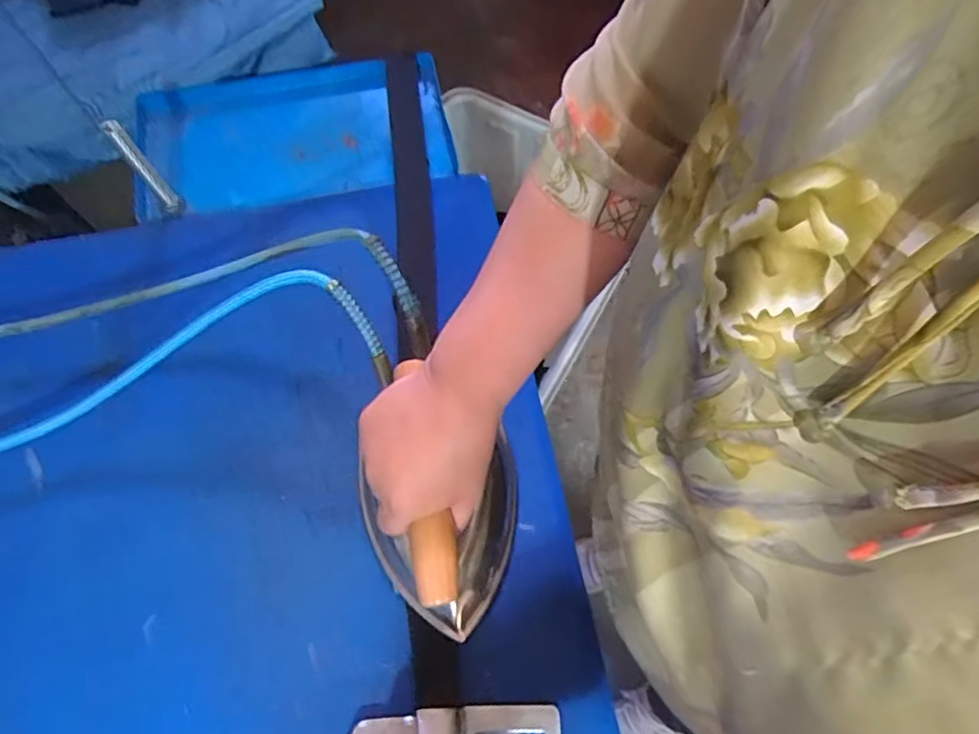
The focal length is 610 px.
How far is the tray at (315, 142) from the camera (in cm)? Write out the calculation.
Edges: (142, 152), (442, 103)
Actual size ≈ 33.3 cm
Size in pixels = √((442 - 142)² + (152 - 103)²) = 304 px
Distance = focal length · actual size / size in pixels = 610 · 33.3 / 304 = 66.8 cm
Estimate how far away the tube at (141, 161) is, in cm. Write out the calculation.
Edges: (106, 119), (179, 214)
Actual size ≈ 11.7 cm
Size in pixels = √((179 - 106)² + (214 - 119)²) = 120 px
Distance = focal length · actual size / size in pixels = 610 · 11.7 / 120 = 59.5 cm
